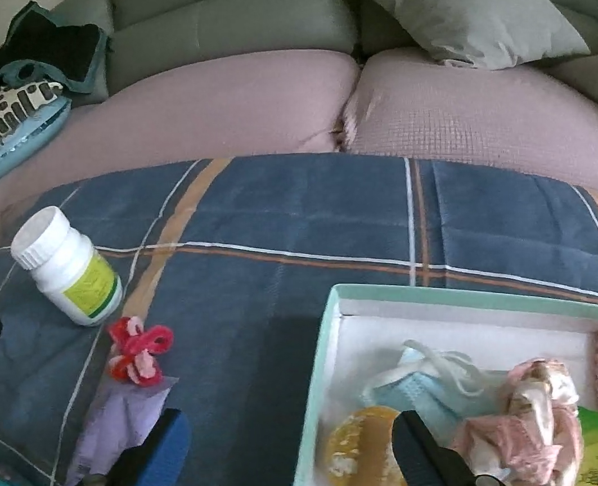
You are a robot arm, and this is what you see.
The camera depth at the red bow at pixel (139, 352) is 19.6cm.
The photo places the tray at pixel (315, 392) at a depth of 15.7cm.
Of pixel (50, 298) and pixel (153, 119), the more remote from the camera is pixel (153, 119).
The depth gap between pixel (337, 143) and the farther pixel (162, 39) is 37.3cm.
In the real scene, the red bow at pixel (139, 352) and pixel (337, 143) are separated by 36.1cm, point to point.
